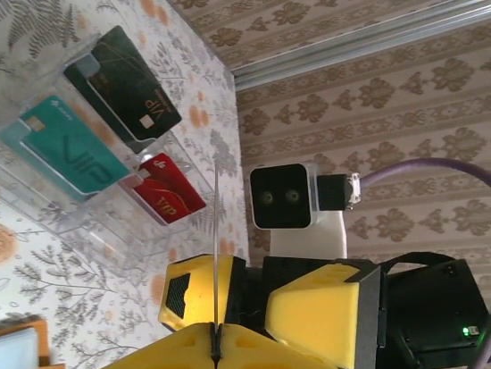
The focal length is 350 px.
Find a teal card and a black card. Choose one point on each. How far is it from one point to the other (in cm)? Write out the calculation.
Teal card: pixel (67, 152), depth ≈ 27.1 cm
Black card: pixel (122, 85), depth ≈ 27.3 cm
Gap across the image ≈ 6.8 cm
Depth gap = 27.3 - 27.1 = 0.2 cm
Total distance = sqrt(gap across the image^2 + depth gap^2) = sqrt(6.8^2 + 0.2^2) = 6.8 cm
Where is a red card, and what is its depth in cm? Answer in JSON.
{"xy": [165, 189], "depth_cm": 34.4}
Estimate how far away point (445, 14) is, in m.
0.669
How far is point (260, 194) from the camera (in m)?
0.230
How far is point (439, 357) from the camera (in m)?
0.239
